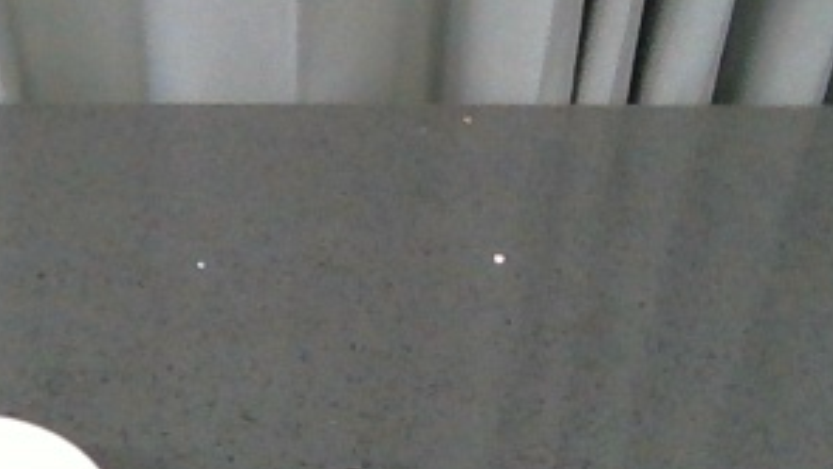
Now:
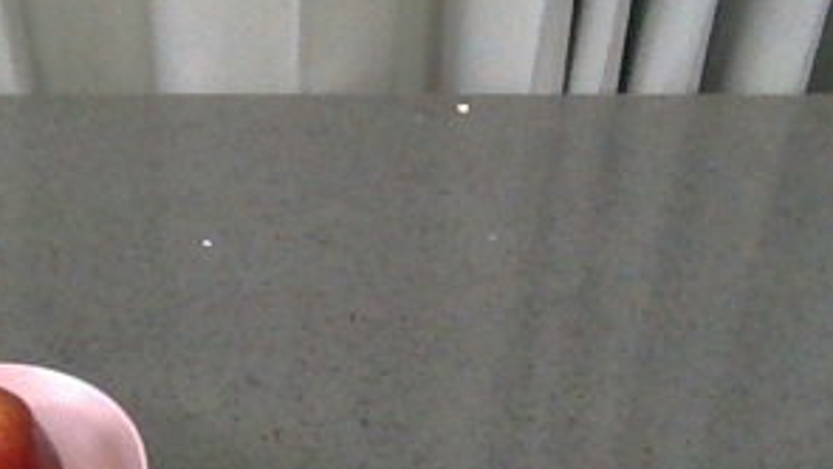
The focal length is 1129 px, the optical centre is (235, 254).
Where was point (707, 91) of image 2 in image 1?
[721, 102]
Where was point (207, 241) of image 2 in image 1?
[201, 263]
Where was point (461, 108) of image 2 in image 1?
[466, 120]
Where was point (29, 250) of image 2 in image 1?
[14, 272]
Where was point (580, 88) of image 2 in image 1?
[589, 98]
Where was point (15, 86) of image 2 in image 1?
[2, 94]
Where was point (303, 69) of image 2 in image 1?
[301, 76]
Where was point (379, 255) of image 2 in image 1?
[381, 279]
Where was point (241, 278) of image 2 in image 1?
[236, 304]
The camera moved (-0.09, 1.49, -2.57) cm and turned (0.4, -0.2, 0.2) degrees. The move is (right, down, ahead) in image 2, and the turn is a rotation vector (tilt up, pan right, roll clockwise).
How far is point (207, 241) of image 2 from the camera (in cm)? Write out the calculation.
Same point in image 1: (201, 263)
Lens distortion: small
Without the rotation = (201, 263) rotated by (-0.4, 0.2, -0.2) degrees = (205, 271)
Parallax in y = 271 - 241 = 30 px
Pixels from centre = 271 - 254 = 17 px
Depth = (focal length * move down - pixels from centre * move ahead) / parallax = (1129 * 1.49 - 17 * (-2.57)) / 30 = (1682.21 - (-43.69)) / 30 = 1725.9 / 30 = 57.5 cm
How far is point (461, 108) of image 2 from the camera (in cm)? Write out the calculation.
Same point in image 1: (466, 120)
Lens distortion: small
Without the rotation = (466, 120) rotated by (-0.4, 0.2, -0.2) degrees = (469, 127)
Parallax in y = 127 - 108 = 19 px
Pixels from centre = 127 - 254 = -127 px
Depth = (focal length * move down - pixels from centre * move ahead) / parallax = (1129 * 1.49 - (-127) * (-2.57)) / 19 = (1682.21 - 326.39) / 19 = 1355.82 / 19 = 71.4 cm
